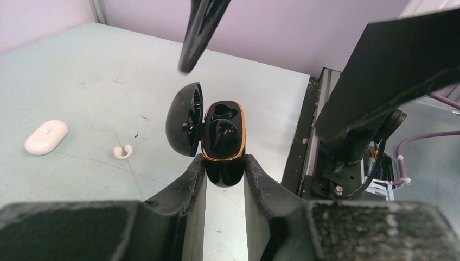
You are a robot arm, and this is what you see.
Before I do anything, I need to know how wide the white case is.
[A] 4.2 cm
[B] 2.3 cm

A

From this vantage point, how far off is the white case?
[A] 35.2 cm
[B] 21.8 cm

A

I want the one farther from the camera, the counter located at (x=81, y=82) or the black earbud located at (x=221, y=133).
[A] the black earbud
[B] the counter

B

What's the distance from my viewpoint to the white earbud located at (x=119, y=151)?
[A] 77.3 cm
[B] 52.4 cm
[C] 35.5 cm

C

